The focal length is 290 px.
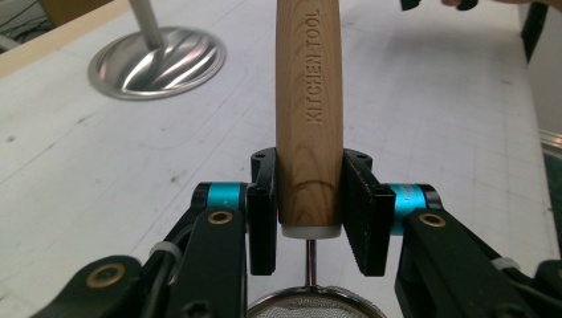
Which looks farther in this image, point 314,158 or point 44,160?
point 44,160

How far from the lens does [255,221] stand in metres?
0.073

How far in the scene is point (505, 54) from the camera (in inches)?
13.44

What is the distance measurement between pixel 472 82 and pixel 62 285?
1.290ft

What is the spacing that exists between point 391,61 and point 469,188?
0.175m

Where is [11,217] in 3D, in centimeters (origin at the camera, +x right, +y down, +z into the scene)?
(-18.7, 4.1, 19.8)

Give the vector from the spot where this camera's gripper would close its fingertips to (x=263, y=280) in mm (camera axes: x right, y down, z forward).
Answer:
(-21, 66, 60)

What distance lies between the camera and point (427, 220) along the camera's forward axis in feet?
0.233

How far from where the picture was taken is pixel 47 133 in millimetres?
250

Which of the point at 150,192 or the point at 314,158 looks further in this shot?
the point at 150,192

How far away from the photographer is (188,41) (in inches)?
13.29

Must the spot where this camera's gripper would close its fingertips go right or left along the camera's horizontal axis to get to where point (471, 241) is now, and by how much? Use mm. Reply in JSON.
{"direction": "right", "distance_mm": 31}

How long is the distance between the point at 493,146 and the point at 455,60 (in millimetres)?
136

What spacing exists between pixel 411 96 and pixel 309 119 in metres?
0.243

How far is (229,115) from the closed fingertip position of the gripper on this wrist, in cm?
17.0

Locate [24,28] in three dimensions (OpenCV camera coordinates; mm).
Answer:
(-1484, -756, 1655)

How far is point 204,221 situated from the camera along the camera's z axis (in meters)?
0.067

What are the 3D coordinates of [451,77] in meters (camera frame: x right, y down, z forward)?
(0.185, -0.089, 0.310)

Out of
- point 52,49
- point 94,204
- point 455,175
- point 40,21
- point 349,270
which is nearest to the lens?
point 349,270

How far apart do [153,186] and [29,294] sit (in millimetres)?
92

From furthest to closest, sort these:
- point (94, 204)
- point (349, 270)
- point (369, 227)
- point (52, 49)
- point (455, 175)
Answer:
point (52, 49) → point (455, 175) → point (94, 204) → point (349, 270) → point (369, 227)

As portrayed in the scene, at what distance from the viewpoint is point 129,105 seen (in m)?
0.274

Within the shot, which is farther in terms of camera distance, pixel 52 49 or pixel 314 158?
pixel 52 49

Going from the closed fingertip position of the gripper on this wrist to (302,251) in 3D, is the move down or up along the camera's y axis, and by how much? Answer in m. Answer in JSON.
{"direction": "down", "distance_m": 0.052}

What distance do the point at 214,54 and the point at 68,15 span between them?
1.733 meters

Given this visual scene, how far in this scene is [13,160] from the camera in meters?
0.230

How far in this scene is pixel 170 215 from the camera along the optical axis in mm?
201
